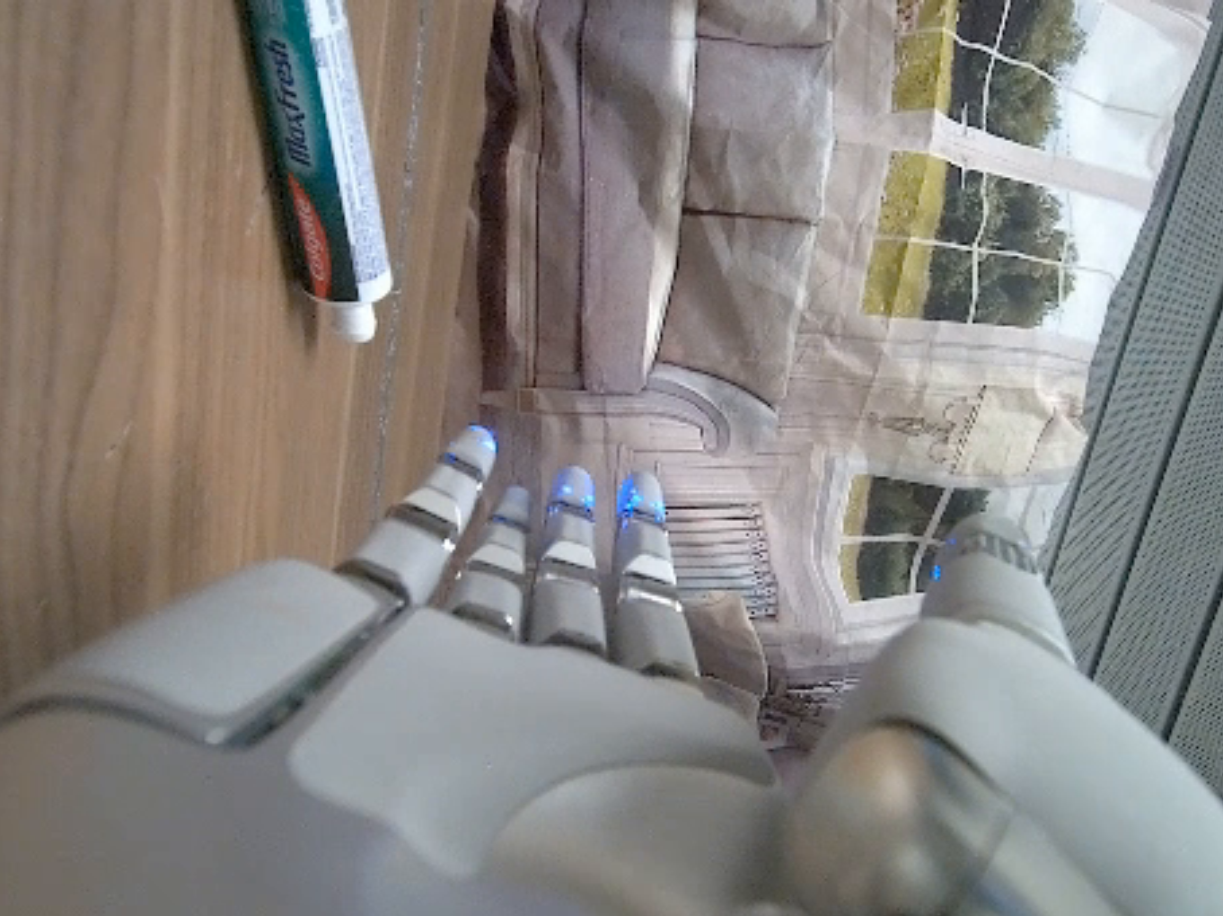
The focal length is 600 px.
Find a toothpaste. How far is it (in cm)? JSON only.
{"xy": [316, 149], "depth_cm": 21.8}
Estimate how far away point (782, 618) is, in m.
0.741
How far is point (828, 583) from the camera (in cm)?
78.2
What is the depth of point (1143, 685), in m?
1.339
